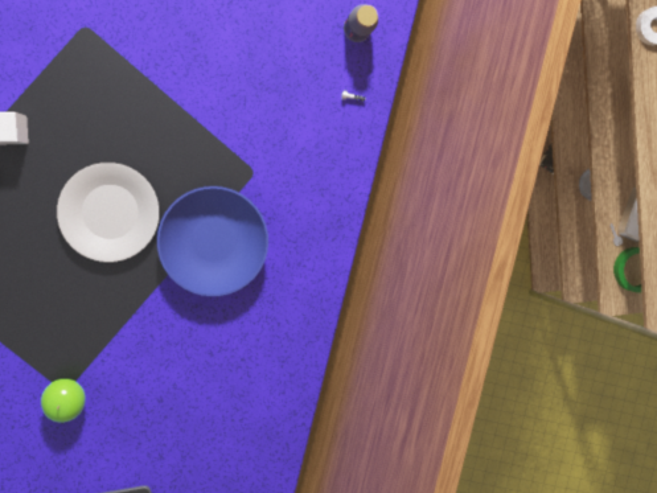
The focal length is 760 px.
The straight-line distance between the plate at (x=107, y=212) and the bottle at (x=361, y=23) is 47.8cm.
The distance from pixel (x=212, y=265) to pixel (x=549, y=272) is 120.0cm.
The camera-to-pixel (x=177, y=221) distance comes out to 116.4cm.
